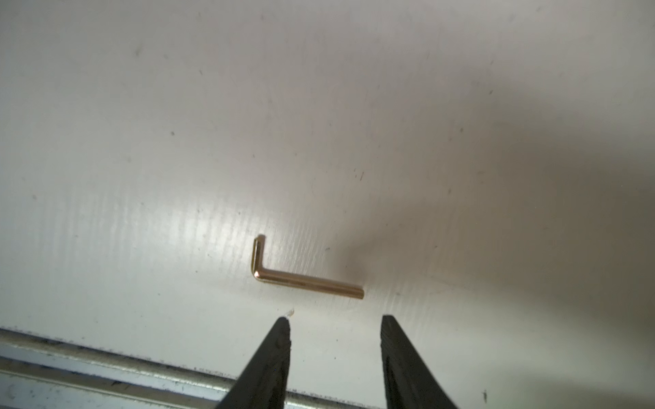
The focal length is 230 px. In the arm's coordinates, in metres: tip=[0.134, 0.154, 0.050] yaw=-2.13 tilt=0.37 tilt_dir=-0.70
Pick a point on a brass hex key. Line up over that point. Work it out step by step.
Brass hex key: at (308, 279)
Where the gripper would land: (328, 281)
Error right in the image ≈ -0.011 m
Error up in the image ≈ 0.001 m
Image right, in the arm's axes = (cos(yaw), sin(yaw)) = (cos(-2.13), sin(-2.13)) = (-0.531, -0.848)
Image up, in the arm's axes = (-sin(yaw), cos(yaw)) = (0.848, -0.531)
Move = error right × image right + error up × image up = -0.011 × (-0.531, -0.848) + 0.001 × (0.848, -0.531) = (0.007, 0.009) m
New position = tip + move = (0.134, 0.154) + (0.007, 0.009) = (0.141, 0.163) m
Distance to move = √(0.007² + 0.009²) = 0.011 m
Lined up before the move (within 0.02 m)? 0.011 < 0.02, so yes
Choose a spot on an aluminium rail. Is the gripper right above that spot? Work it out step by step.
Aluminium rail: at (106, 368)
Where the gripper would land: (328, 281)
Error right in the image ≈ -0.134 m
Error up in the image ≈ -0.048 m
Image right, in the arm's axes = (cos(yaw), sin(yaw)) = (cos(-2.13), sin(-2.13)) = (-0.531, -0.848)
Image up, in the arm's axes = (-sin(yaw), cos(yaw)) = (0.848, -0.531)
Move = error right × image right + error up × image up = -0.134 × (-0.531, -0.848) + (-0.048) × (0.848, -0.531) = (0.030, 0.139) m
New position = tip + move = (0.134, 0.154) + (0.030, 0.139) = (0.164, 0.293) m
Distance to move = √(0.030² + 0.139²) = 0.142 m
Lined up (within 0.02 m)? 0.142 ≥ 0.02, so no
